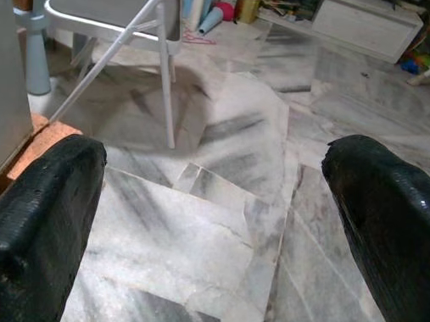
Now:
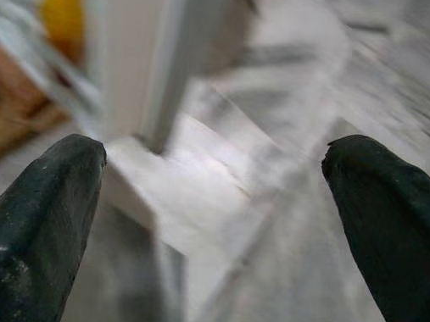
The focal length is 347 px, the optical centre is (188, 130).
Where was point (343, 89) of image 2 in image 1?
[295, 140]
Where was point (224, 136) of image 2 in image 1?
[215, 201]
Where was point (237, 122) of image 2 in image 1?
[221, 187]
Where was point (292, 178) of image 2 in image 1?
[282, 223]
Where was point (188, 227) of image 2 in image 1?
[213, 291]
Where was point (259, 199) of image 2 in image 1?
[263, 248]
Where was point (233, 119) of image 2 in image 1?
[217, 186]
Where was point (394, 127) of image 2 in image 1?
hidden
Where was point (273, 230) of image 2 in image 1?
[284, 272]
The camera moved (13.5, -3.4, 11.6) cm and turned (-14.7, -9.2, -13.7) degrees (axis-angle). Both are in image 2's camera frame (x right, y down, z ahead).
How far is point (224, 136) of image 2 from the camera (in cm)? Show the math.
Same point in image 1: (215, 201)
Lens distortion: small
With the camera's turn undone = (215, 201) rotated by (14.7, 9.2, 13.7) degrees = (264, 123)
Shift in x = 264 - 224 = 40 px
Pixels from centre = 264 - 188 = 76 px
Depth = (focal length * move right - pixels from centre * move ahead) / shift = (347 * 13.5 - 76 * 11.6) / 40 = (4684.5 - 881.6) / 40 = 3802.9 / 40 = 95.1 cm
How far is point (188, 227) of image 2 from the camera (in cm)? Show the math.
Same point in image 1: (213, 291)
Lens distortion: small
With the camera's turn undone = (213, 291) rotated by (14.7, 9.2, 13.7) degrees = (239, 202)
Shift in x = 239 - 188 = 51 px
Pixels from centre = 239 - 188 = 51 px
Depth = (focal length * move right - pixels from centre * move ahead) / shift = (347 * 13.5 - 51 * 11.6) / 51 = (4684.5 - 591.6) / 51 = 4092.9 / 51 = 80.3 cm
